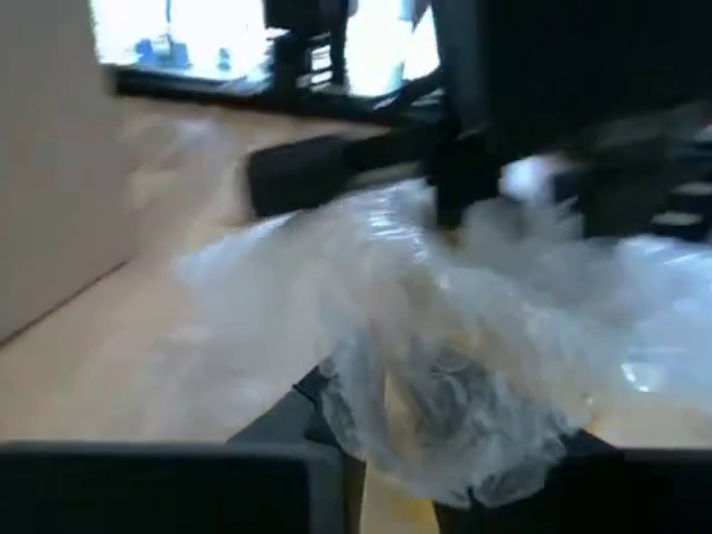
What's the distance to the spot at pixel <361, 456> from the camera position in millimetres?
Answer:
about 64 millimetres
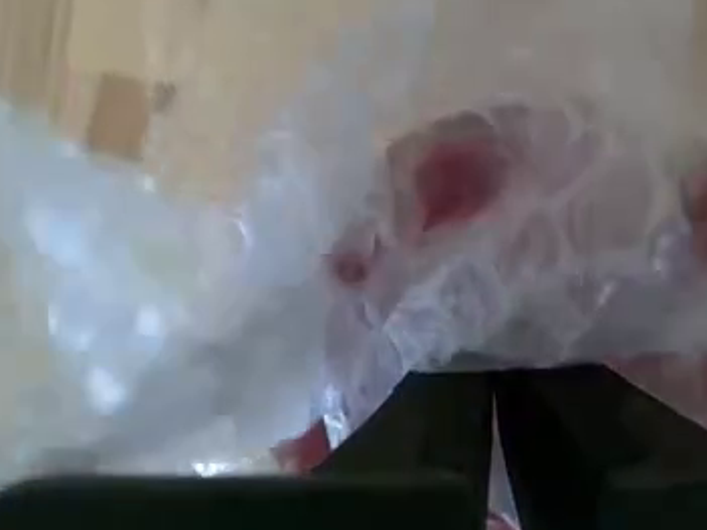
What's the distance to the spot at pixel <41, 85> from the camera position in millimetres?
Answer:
about 225 millimetres
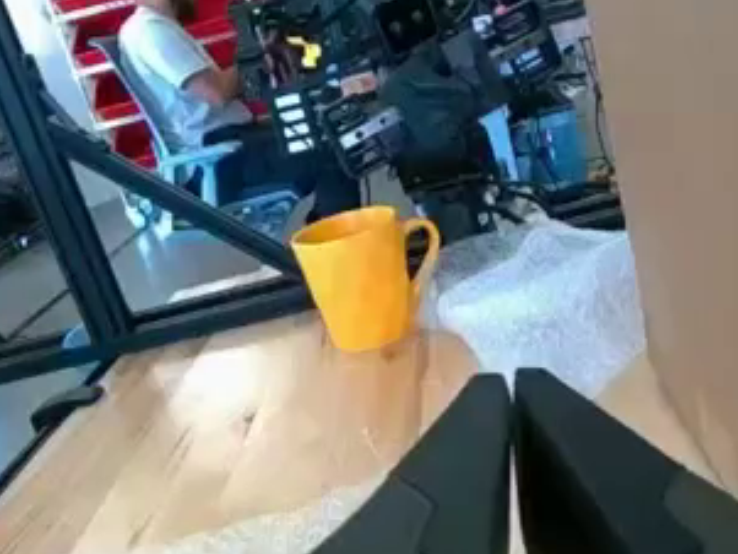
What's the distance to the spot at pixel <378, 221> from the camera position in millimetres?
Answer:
about 637 millimetres
